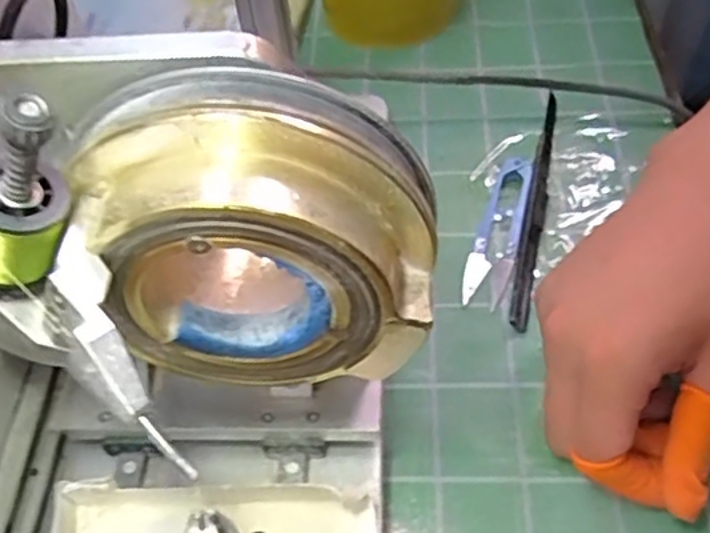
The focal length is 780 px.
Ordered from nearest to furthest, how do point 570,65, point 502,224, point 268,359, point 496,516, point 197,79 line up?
point 197,79 → point 268,359 → point 496,516 → point 502,224 → point 570,65

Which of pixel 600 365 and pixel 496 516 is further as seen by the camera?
pixel 496 516

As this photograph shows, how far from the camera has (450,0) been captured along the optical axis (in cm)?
54.7

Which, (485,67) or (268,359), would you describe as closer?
(268,359)

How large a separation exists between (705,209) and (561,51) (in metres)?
0.243

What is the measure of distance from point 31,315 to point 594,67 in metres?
0.407

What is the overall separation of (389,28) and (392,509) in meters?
0.337

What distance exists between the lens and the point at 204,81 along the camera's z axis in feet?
0.716

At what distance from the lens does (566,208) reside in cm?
45.6

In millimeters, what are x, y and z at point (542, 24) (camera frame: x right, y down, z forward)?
(133, -171, 553)

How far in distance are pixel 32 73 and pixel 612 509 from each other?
0.937 feet

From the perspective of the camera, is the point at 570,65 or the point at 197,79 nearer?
the point at 197,79

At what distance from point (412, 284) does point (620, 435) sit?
122 mm

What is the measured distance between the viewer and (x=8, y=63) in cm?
22.4

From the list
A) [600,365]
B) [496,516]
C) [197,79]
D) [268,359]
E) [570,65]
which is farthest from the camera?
[570,65]

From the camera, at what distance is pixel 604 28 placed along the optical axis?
54.4cm

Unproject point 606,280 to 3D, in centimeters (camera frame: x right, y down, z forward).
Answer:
(10.3, 0.6, 32.1)

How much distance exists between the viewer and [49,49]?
224 mm

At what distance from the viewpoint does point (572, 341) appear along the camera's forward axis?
31.9 cm

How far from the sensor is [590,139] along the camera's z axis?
48.0 cm

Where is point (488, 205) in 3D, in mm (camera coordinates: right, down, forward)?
(77, -35, 450)

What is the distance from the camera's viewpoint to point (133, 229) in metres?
0.213

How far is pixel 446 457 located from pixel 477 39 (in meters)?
0.312
